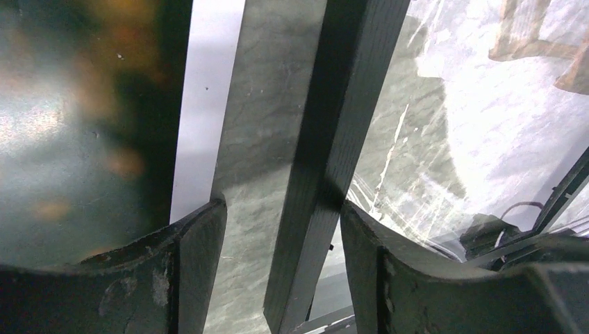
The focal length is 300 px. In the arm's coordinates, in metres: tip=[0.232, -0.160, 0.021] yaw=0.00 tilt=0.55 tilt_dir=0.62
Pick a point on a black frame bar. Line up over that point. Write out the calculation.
Black frame bar: pixel (362, 22)
Spot straight below the gripper: (270, 188)
Error right in the image: about 0.027 m
Error up in the image: about 0.082 m
Image right, in the arm's axes = (cos(yaw), sin(yaw)) = (cos(0.00), sin(0.00)) = (1.000, 0.000)
Image up, in the arm's axes = (-sin(yaw), cos(yaw)) = (0.000, 1.000)
Move = error right * image right + error up * image up = 0.027 * (1.000, 0.000) + 0.082 * (0.000, 1.000) = (0.027, 0.082) m
Goal = tip + move = (0.232, -0.160) + (0.027, 0.082) = (0.259, -0.078) m
Distance to move = sqrt(0.027^2 + 0.082^2) = 0.086 m
Already lined up (within 0.02 m)? 0.086 >= 0.02, so no
